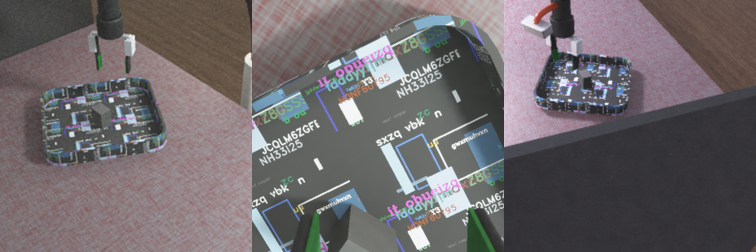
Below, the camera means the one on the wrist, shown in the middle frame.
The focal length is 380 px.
range to the tray at <373, 155> from gripper tips ... 11.1 cm.
